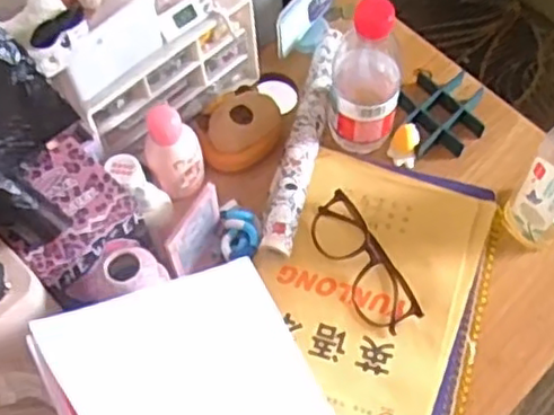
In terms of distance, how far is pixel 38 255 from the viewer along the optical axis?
1.782 feet

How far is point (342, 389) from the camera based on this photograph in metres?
0.621

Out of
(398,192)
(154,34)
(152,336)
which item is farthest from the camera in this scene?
(398,192)

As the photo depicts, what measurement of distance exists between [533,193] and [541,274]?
8.8 centimetres

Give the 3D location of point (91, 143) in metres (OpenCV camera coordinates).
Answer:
(-0.149, -0.051, 0.631)

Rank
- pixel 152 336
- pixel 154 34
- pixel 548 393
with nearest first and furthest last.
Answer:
1. pixel 152 336
2. pixel 154 34
3. pixel 548 393

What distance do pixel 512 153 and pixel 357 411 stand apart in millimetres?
304

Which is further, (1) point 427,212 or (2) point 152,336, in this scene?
(1) point 427,212

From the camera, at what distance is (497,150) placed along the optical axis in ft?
2.412

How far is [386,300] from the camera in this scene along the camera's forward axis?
65.7 centimetres

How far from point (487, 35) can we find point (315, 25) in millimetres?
1116

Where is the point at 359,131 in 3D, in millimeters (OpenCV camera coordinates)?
(78, -71, 700)

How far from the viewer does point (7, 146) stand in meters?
0.546

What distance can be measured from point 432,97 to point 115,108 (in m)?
0.316

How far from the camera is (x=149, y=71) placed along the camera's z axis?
0.659 meters

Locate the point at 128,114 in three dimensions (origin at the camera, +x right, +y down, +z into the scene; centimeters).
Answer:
(-12.7, -8.0, 66.9)

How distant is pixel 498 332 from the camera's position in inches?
25.72

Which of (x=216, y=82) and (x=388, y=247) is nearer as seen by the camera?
(x=388, y=247)

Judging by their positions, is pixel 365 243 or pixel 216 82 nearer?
pixel 365 243

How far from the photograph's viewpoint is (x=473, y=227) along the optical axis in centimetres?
68.4

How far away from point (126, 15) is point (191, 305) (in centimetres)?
23.5

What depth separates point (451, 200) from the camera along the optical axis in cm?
69.8

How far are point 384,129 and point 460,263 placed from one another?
15.1 centimetres
